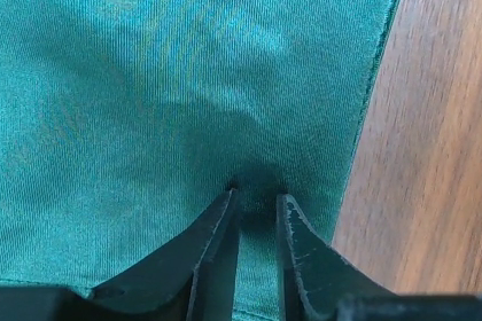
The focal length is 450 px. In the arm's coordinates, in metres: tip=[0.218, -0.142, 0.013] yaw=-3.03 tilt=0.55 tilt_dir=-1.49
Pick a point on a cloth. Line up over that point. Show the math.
Cloth: pixel (148, 29)
Where the gripper would land: (257, 201)
Offset right in the image ≈ -0.032 m
Offset up in the image ≈ 0.057 m
Image right, in the arm's axes = (cos(yaw), sin(yaw)) = (cos(-3.03), sin(-3.03)) = (-0.994, -0.111)
Image up, in the arm's axes = (-sin(yaw), cos(yaw)) = (0.111, -0.994)
Move = offset right × image right + offset up × image up = -0.032 × (-0.994, -0.111) + 0.057 × (0.111, -0.994) = (0.038, -0.053) m
Target = tip + move = (0.218, -0.142) + (0.038, -0.053) = (0.256, -0.195) m
Distance to move = √(0.038² + (-0.053)²) = 0.065 m
Lined up to begin with (within 0.02 m)? 0.065 ≥ 0.02, so no
